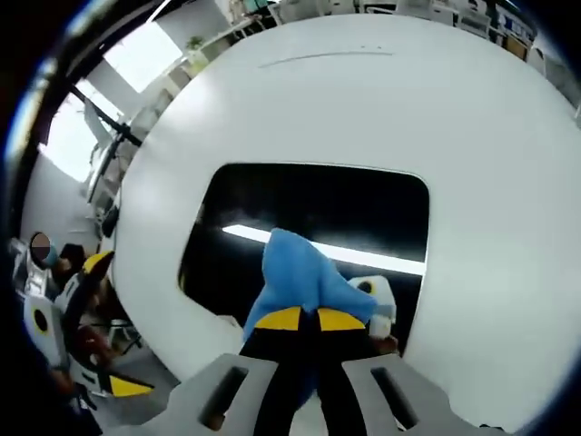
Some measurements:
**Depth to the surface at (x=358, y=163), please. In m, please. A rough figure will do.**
0.16 metres.

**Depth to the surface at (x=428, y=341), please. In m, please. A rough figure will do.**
0.10 metres.

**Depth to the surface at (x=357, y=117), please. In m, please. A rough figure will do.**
0.18 metres.

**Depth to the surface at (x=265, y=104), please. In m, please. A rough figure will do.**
0.25 metres.

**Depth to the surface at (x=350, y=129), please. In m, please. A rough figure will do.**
0.18 metres.

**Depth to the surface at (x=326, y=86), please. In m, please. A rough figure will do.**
0.22 metres.

